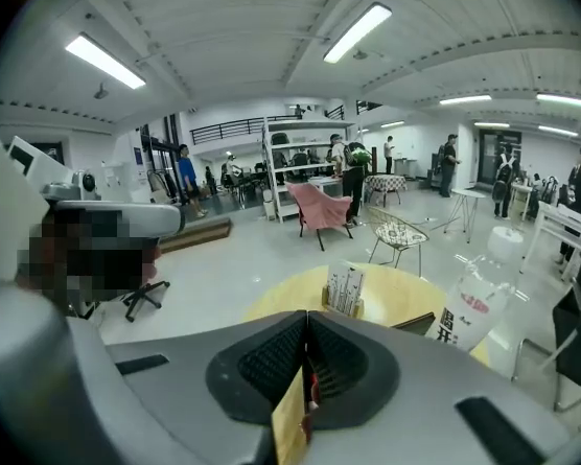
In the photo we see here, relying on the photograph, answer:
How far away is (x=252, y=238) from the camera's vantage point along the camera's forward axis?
2.67m

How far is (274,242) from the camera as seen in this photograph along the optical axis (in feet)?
7.93

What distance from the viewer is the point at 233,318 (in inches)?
49.76

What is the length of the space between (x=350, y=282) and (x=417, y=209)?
3434mm

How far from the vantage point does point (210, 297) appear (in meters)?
1.53

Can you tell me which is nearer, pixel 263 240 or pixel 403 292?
pixel 403 292

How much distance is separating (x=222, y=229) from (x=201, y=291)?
5.325ft

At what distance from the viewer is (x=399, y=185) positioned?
2.89 metres

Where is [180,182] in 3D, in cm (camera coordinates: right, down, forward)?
(-489.2, -218.9, 613.3)

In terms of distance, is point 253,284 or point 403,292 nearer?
point 403,292

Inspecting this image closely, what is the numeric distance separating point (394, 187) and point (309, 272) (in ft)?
11.14

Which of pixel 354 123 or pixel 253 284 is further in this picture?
pixel 354 123

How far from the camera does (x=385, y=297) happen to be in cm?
36.3

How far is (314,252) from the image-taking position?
199.7 cm

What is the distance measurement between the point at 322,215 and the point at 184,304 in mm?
1837

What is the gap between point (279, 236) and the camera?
101.37 inches

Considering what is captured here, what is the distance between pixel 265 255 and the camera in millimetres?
2131

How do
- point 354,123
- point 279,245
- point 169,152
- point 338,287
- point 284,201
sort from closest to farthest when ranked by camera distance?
point 338,287
point 279,245
point 354,123
point 284,201
point 169,152

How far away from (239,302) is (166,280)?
1.29m

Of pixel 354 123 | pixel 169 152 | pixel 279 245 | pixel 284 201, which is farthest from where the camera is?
pixel 169 152

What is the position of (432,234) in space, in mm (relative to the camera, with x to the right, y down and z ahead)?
(2060, 29, 1784)

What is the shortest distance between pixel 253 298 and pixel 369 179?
3437mm

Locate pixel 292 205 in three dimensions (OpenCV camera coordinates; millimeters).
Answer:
(32, -617, 3532)
